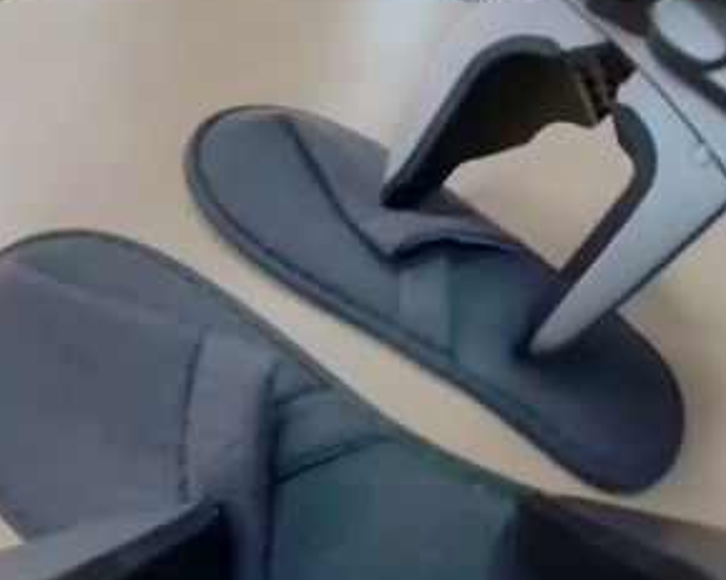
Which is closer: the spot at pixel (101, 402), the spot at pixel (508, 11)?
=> spot at pixel (101, 402)
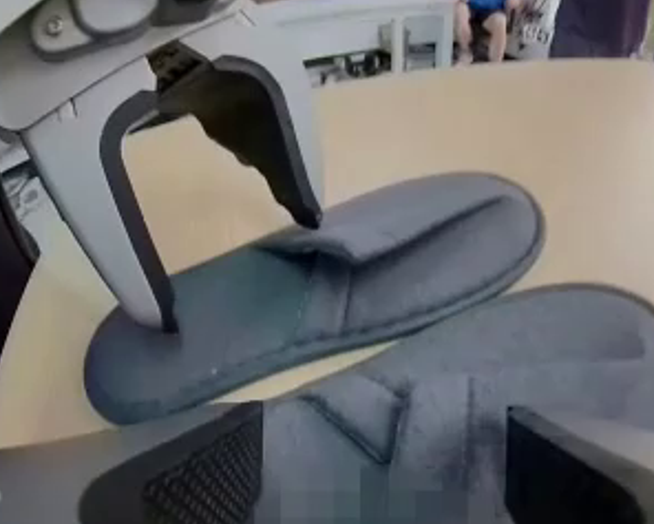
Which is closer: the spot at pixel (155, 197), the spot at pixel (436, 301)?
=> spot at pixel (436, 301)
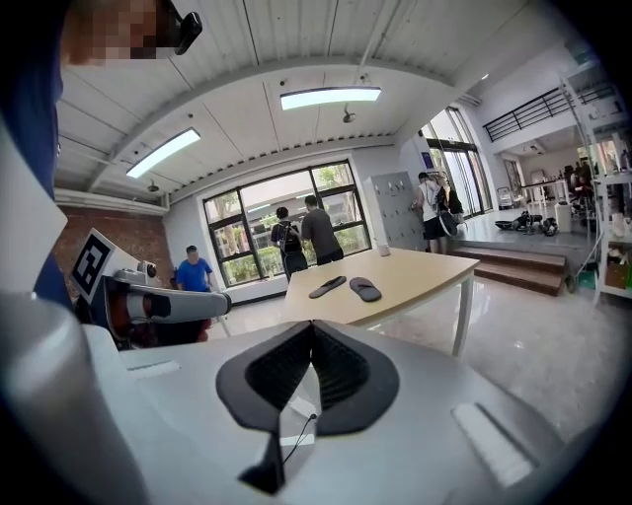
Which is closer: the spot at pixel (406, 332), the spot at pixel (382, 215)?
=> spot at pixel (406, 332)
